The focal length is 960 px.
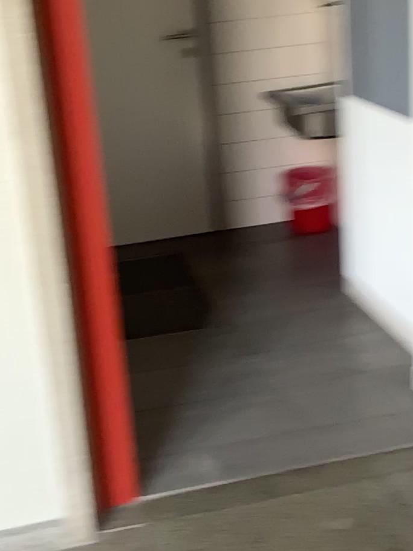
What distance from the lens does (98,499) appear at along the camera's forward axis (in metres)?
2.59

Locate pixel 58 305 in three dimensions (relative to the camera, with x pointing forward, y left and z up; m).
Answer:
(2.34, 0.36, -0.07)

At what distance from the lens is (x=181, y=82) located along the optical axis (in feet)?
15.3

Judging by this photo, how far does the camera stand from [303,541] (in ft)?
8.06

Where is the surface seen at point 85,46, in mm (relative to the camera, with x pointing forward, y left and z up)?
(4350, 552, 1045)

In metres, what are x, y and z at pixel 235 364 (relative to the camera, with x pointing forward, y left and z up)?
(3.45, -0.10, -0.32)

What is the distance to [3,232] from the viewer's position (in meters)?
2.27

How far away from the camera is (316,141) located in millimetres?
4839

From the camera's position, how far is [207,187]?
489 cm

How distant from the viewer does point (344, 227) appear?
4135 millimetres

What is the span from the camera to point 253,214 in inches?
195

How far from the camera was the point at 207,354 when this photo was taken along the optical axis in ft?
11.6
